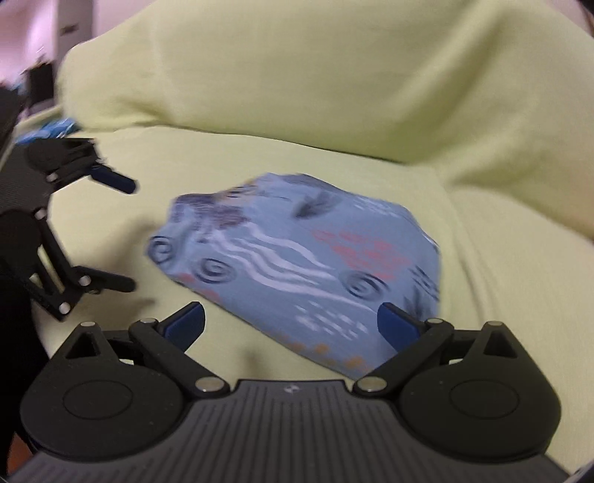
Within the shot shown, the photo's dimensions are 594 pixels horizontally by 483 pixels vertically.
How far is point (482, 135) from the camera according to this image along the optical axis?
1.238ft

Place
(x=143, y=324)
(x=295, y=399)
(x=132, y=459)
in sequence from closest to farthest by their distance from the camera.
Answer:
(x=132, y=459), (x=295, y=399), (x=143, y=324)

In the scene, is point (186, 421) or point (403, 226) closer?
point (186, 421)

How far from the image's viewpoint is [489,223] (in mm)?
439

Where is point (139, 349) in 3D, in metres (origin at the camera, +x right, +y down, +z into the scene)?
(-0.051, 0.033, 0.076)

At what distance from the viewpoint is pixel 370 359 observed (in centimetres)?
18.1

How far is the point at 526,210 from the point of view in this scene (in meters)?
0.383

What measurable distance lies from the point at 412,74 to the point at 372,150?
17.8 cm

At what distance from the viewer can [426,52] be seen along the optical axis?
1.150 feet

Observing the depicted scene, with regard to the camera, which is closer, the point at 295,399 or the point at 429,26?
the point at 295,399

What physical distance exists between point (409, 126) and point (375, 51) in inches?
5.88

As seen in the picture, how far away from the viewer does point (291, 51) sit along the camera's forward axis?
444mm

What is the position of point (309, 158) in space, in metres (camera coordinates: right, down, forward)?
(0.026, -0.177, 0.541)

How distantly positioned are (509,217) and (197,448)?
0.570 meters

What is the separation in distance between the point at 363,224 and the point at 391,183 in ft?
0.887

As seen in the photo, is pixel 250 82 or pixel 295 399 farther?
pixel 250 82

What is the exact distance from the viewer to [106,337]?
0.253 ft

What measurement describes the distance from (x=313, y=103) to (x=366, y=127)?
11.2 cm

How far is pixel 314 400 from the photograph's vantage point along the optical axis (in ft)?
0.177

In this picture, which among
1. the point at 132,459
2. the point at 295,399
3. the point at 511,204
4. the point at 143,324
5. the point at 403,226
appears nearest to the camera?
the point at 132,459

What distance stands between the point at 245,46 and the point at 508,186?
0.593 metres

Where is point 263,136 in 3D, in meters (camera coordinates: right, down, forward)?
(-0.073, -0.246, 0.589)

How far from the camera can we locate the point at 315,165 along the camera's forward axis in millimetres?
527
